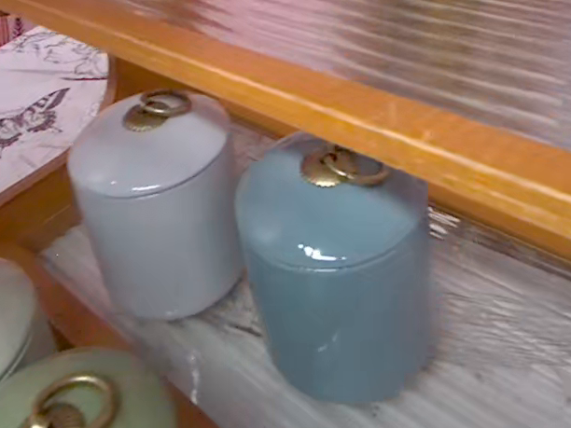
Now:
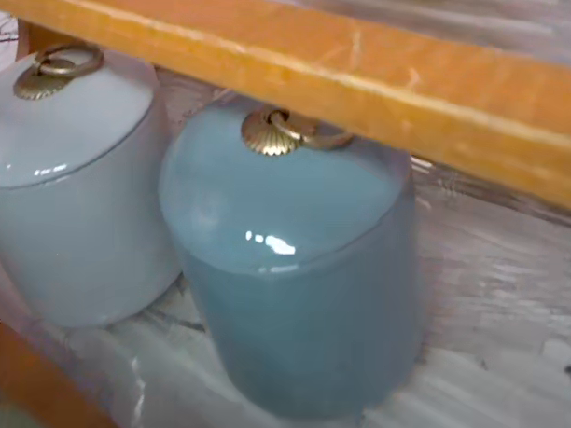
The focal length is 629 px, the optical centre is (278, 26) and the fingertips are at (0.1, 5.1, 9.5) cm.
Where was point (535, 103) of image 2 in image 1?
[537, 169]
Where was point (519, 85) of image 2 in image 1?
[527, 156]
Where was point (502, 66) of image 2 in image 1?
[517, 143]
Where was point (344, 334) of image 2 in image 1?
[369, 331]
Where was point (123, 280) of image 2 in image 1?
[192, 283]
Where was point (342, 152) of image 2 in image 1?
[376, 189]
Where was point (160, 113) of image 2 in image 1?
[230, 150]
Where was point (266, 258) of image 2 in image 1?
[314, 262]
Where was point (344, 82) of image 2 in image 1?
[386, 135]
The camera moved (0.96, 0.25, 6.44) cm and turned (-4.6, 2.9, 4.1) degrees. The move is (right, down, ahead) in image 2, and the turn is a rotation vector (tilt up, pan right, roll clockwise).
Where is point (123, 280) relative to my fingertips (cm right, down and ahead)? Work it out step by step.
In image 1: (192, 283)
Lens distortion: small
Without the rotation = (192, 283) rotated by (4.6, -2.9, -4.1) degrees = (179, 234)
Shift in x = 179 - 123 = 56 px
Pixels from centre = 179 - 278 = -99 px
Depth = (focal length * move right - pixels from centre * move ahead) / shift = (629 * 0.96 - (-99) * 6.44) / 56 = (603.84 - (-637.56)) / 56 = 1241.4 / 56 = 22.2 cm
Right of the camera ≈ -5.4 cm
Down from the camera ≈ 8.3 cm
From the fingertips = (right, down, depth) - fingertips = (-5.4, 8.3, 22.2) - (0.1, 5.1, 9.5) = (-5.5, 3.2, 12.7) cm
Between the fingers? no
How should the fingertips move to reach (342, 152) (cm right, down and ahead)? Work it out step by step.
In image 1: (376, 189)
Lens distortion: small, but non-square pixels can throw off triangulation
Depth by eye ≈ 17.1 cm
Right of the camera ≈ 1.8 cm
Down from the camera ≈ 3.2 cm
From the fingertips = (right, down, depth) - fingertips = (1.8, 3.2, 17.1) - (0.1, 5.1, 9.5) = (1.7, -1.9, 7.6) cm
Between the fingers? no
